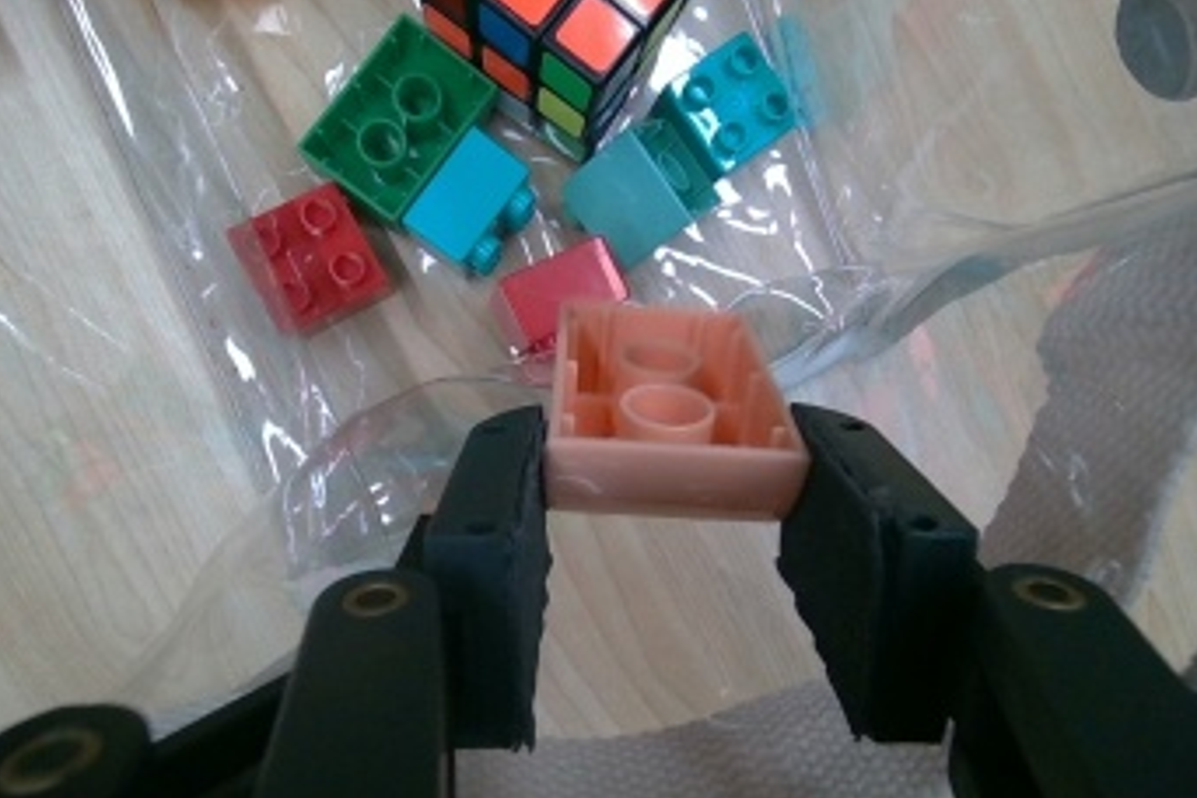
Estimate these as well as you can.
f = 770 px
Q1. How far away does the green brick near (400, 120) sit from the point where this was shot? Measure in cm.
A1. Looks like 21 cm.

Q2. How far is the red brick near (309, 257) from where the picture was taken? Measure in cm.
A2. Maybe 21 cm.

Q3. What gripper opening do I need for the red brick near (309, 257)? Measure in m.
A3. The red brick near (309, 257): about 0.03 m.

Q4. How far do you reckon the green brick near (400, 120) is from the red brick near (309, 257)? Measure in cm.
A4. roughly 5 cm

